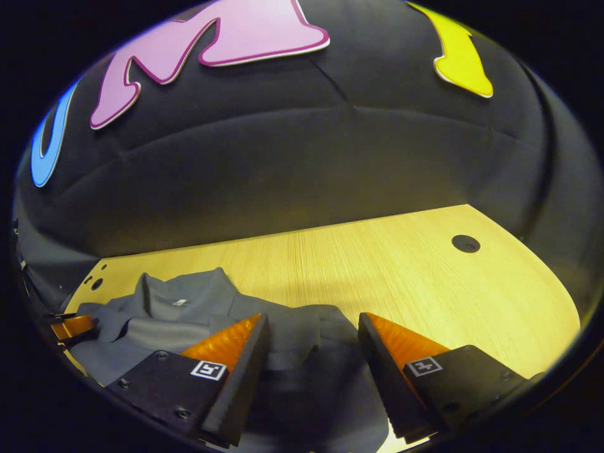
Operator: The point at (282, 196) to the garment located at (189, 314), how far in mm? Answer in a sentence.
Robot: My estimate is 244 mm.
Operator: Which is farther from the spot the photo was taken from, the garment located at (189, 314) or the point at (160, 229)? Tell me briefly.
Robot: Farther: the point at (160, 229)
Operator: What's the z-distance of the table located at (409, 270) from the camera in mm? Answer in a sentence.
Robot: The table located at (409, 270) sits about 241 mm away.
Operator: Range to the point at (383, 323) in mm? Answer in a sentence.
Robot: I'd estimate 118 mm.
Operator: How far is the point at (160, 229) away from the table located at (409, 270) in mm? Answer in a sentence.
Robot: The distance is about 451 mm.
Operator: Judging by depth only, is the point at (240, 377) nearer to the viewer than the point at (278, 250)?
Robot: yes
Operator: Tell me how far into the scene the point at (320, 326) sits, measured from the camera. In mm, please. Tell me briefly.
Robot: Around 183 mm.
